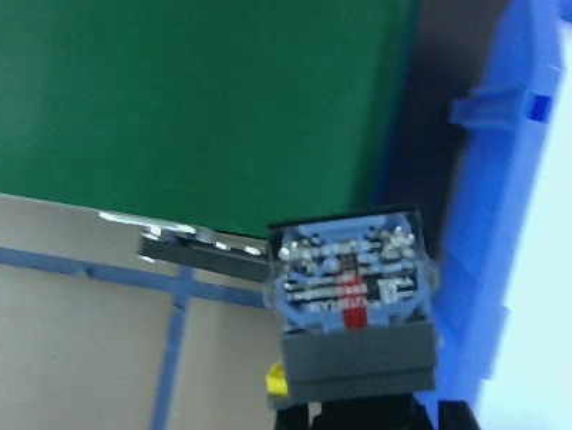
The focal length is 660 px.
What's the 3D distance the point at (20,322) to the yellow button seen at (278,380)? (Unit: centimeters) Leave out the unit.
30.1
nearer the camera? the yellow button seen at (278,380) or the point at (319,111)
yellow button seen at (278,380)
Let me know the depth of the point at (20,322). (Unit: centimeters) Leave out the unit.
41.1
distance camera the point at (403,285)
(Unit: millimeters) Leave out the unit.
149
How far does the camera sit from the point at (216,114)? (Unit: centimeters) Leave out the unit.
31.5
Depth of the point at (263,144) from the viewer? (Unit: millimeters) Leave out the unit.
316
